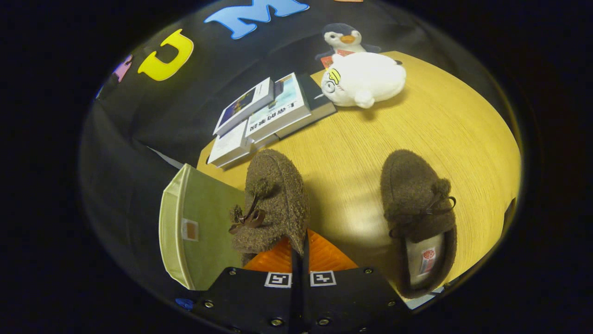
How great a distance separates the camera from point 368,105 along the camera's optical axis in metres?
0.234

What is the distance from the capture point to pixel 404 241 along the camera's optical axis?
0.510 feet

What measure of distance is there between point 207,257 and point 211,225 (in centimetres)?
6.7

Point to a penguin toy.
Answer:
[345, 37]

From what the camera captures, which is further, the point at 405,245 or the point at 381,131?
the point at 381,131

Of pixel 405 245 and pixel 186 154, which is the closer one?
pixel 405 245

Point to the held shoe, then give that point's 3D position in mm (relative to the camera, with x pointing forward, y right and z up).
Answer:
(273, 197), at (126, -23, -24)

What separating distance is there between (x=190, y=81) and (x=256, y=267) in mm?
790

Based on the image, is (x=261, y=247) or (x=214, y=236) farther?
(x=214, y=236)

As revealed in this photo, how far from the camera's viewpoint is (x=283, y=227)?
10.9 cm

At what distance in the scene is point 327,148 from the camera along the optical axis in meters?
0.289

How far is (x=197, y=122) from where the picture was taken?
61.8cm

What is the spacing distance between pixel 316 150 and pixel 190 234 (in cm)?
28.9

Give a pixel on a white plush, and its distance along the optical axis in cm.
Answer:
[363,79], 21.3 cm

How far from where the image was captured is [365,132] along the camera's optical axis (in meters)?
0.259

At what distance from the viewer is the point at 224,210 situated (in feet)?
0.855

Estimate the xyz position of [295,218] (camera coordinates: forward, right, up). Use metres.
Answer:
(0.112, -0.004, -0.040)

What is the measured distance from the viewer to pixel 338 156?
269 mm

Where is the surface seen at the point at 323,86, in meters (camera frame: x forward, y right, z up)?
(0.285, 0.051, 0.222)

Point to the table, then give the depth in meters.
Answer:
(370, 153), 0.239 meters

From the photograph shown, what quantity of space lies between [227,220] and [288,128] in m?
0.260

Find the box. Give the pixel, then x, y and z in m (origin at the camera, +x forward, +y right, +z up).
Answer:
[194,232], at (0.179, -0.166, -0.107)
